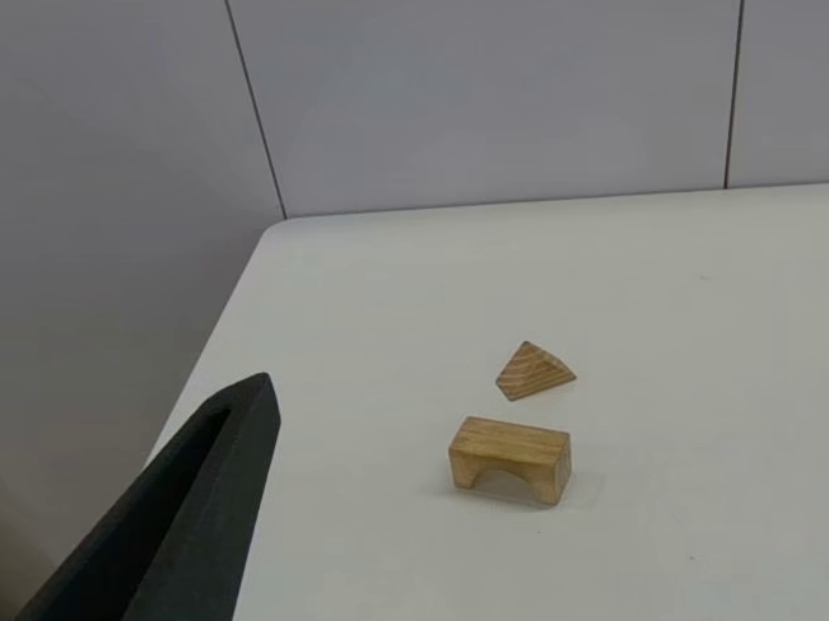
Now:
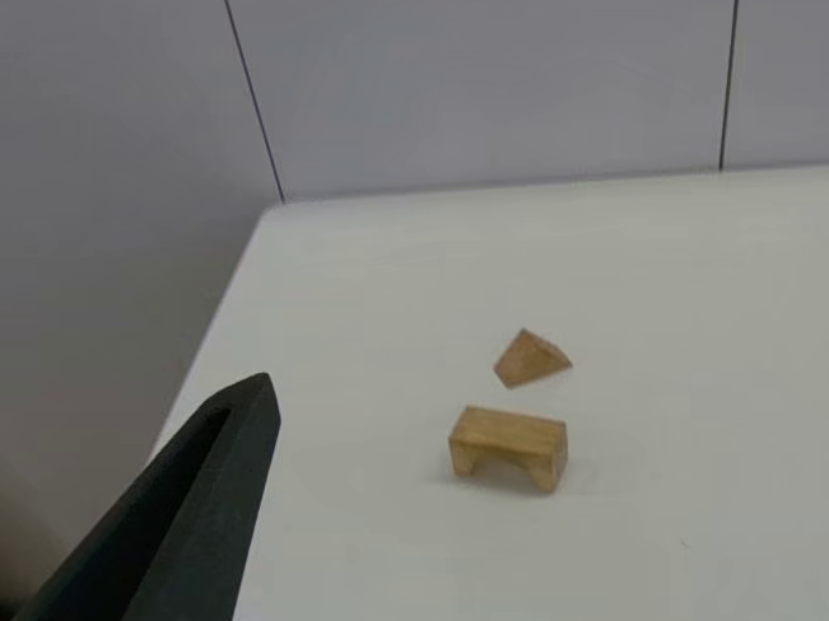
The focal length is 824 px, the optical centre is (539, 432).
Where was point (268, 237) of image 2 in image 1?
[270, 253]
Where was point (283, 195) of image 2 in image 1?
[285, 212]
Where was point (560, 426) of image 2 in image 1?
[564, 437]
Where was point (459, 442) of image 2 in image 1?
[459, 452]
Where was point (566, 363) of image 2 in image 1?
[569, 375]
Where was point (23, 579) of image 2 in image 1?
[15, 601]
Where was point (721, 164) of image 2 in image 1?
[726, 183]
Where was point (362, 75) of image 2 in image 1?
[365, 92]
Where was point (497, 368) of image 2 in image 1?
[499, 380]
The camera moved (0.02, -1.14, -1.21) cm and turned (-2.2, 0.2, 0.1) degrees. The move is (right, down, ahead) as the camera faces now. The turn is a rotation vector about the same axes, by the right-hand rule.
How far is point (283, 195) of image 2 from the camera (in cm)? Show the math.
In image 1: (285, 212)
Lens distortion: small
Without the rotation = (285, 212) rotated by (2.2, -0.2, -0.1) degrees = (279, 178)
Disparity in y = 178 - 195 = -17 px
Pixels from centre = 178 - 432 = -254 px
Depth = (focal length × move down - pixels from centre × move ahead) / disparity = (824 × (-1.14) - (-254) × (-1.21)) / (-17) = (-939.36 - 307.34) / (-17) = -1246.7 / (-17) = 73.3 cm
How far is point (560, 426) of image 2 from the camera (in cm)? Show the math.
In image 1: (564, 437)
Lens distortion: small
Without the rotation = (564, 437) rotated by (2.2, -0.2, -0.1) degrees = (561, 405)
Disparity in y = 405 - 426 = -21 px
Pixels from centre = 405 - 432 = -27 px
Depth = (focal length × move down - pixels from centre × move ahead) / disparity = (824 × (-1.14) - (-27) × (-1.21)) / (-21) = (-939.36 - 32.67) / (-21) = -972.03 / (-21) = 46.3 cm
